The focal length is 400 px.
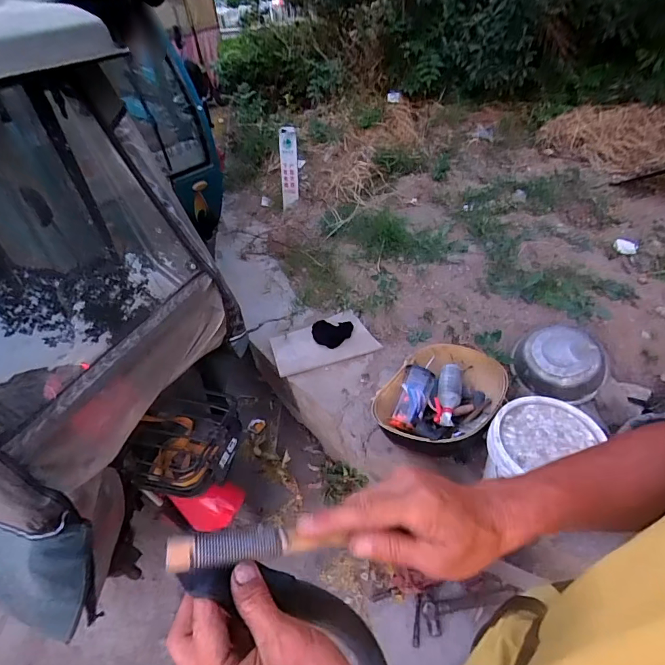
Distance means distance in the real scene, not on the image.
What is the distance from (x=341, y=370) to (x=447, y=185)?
123.7 centimetres

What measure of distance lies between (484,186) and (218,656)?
7.156ft

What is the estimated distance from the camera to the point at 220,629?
0.874 ft

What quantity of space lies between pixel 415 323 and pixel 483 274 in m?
0.316

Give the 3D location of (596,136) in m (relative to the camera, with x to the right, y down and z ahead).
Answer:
(1.396, -1.039, 2.131)

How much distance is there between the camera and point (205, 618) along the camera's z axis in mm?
268

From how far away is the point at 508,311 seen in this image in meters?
1.368

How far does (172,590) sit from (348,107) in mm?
2535

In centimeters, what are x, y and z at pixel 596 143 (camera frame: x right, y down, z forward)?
(138.6, -99.3, 211.6)

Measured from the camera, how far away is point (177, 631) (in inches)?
11.13

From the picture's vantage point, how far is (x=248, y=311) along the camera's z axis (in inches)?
65.86

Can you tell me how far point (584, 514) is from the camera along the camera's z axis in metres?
0.334

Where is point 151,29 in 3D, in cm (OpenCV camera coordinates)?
(-73.5, -122.6, 163.3)

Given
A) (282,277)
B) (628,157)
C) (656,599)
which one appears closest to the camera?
(656,599)

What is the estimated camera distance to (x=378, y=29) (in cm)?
234.3

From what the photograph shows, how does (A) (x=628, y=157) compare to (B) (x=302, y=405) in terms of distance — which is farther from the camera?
(A) (x=628, y=157)

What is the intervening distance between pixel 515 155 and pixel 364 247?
4.273 feet

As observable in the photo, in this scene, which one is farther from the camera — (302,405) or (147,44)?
(147,44)

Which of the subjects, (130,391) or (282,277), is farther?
(282,277)

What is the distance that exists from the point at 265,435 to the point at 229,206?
1383 mm

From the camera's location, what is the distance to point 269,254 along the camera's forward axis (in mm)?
1962

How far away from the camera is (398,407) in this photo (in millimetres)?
1157

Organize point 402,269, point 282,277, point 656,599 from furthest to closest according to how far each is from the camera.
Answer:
point 282,277 → point 402,269 → point 656,599
